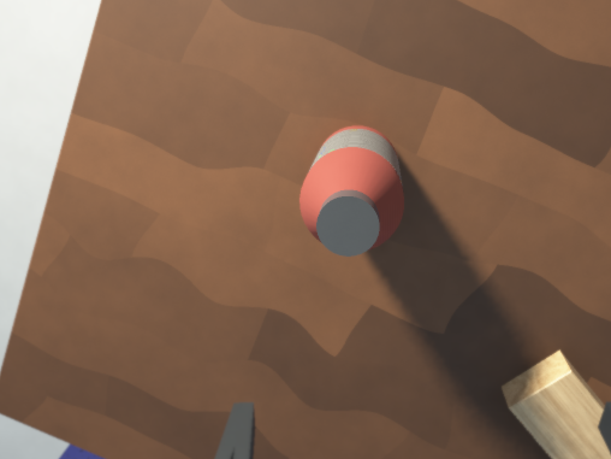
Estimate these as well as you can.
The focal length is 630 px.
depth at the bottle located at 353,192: 30.6 cm
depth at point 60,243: 48.2 cm
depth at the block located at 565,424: 44.6 cm
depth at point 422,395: 48.5 cm
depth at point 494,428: 48.7 cm
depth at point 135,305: 49.0 cm
